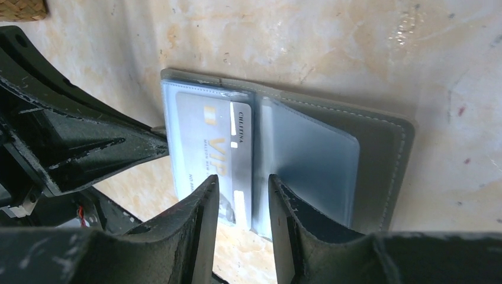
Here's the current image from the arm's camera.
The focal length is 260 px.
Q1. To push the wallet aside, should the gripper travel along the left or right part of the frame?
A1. right

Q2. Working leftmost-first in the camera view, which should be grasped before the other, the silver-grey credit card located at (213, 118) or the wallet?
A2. the silver-grey credit card

